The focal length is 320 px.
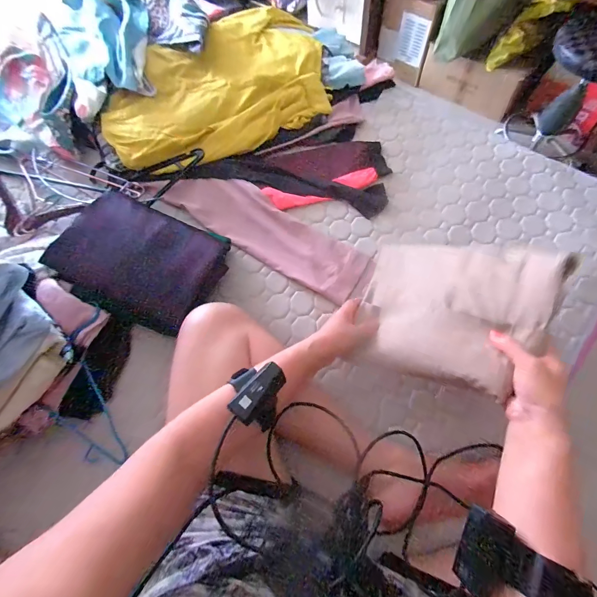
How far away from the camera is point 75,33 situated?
855 millimetres

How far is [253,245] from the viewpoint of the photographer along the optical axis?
2.198 feet

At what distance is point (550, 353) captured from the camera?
1.239 ft

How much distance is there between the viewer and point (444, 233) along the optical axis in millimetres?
657

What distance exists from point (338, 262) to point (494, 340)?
1.054ft

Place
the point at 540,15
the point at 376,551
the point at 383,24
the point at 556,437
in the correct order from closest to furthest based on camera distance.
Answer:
the point at 556,437 → the point at 376,551 → the point at 540,15 → the point at 383,24

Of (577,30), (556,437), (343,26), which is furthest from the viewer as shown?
(343,26)

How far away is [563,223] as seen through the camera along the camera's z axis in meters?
0.643

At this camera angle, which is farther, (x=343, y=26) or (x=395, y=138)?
(x=343, y=26)

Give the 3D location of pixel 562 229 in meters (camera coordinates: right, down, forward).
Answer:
(0.531, -0.142, 0.640)

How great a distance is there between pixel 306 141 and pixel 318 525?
768 mm

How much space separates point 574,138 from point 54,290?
1.895 m

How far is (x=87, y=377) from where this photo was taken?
573mm

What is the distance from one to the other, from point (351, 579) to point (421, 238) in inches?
22.39

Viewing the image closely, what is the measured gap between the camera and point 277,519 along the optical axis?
46.4cm

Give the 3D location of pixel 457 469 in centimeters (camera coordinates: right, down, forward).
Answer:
(23.9, 25.5, 50.0)

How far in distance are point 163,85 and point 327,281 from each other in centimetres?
65.9

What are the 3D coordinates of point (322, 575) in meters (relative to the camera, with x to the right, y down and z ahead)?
(0.031, 0.365, 0.448)

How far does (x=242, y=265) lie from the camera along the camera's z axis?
67.3 cm

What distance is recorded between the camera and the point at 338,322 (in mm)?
483

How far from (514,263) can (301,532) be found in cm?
47.8

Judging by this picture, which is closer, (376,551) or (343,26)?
(376,551)

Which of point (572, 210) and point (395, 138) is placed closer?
point (572, 210)
